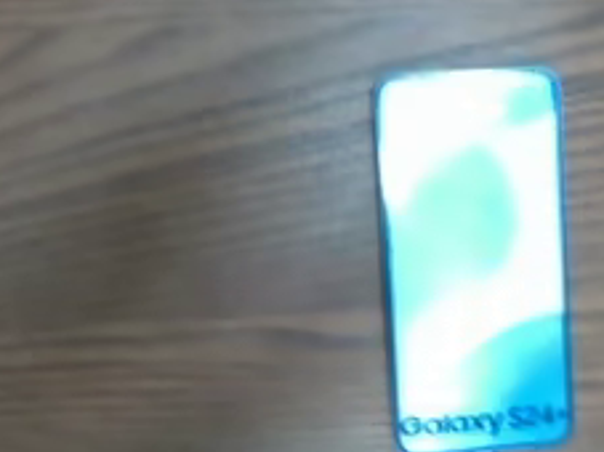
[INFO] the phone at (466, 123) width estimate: 7.6 cm.
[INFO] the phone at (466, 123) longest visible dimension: 15.8 cm.
